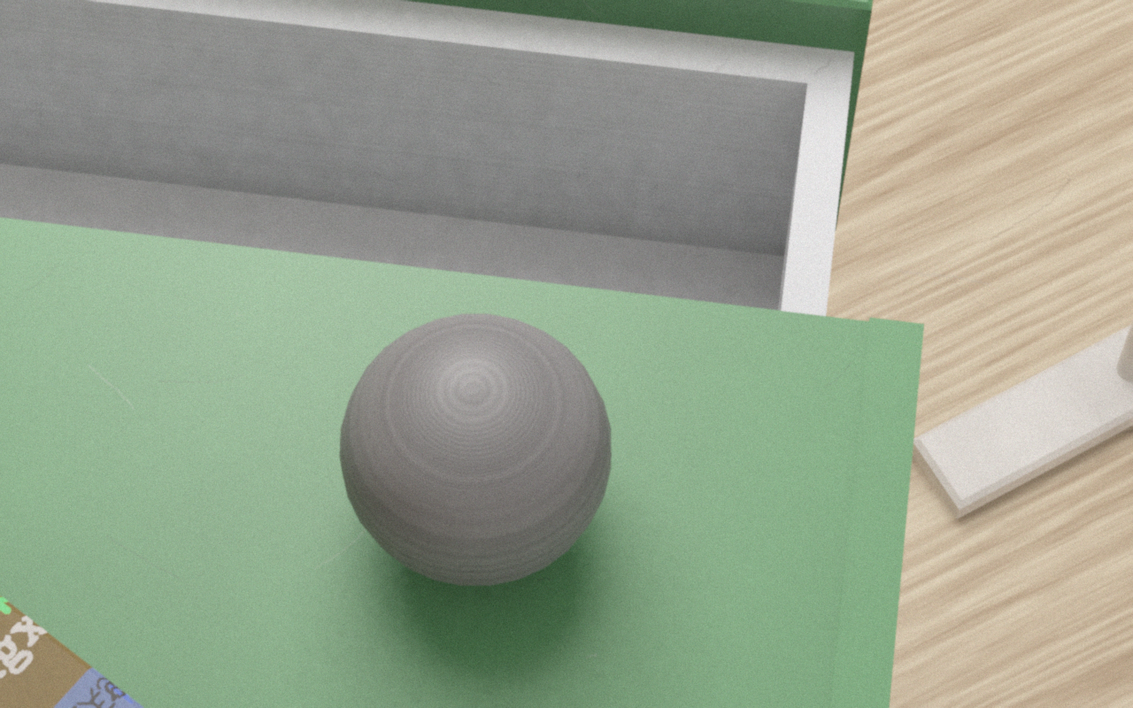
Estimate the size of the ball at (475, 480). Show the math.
True size ≈ 4.2 cm
Endpoints: (475, 314), (475, 585)
Apparent size = 585 - 314 = 271 px
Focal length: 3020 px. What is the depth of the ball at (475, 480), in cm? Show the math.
Depth = focal length * true size / apparent size = 3020 * 4.2 / 271 = 46.8 cm
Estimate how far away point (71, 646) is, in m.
0.483
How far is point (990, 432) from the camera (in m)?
1.031
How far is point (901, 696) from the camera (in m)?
1.000
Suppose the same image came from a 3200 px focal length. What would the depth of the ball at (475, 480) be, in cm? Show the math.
Depth = focal length * true size / apparent size = 3200 * 4.2 / 271 = 49.6 cm
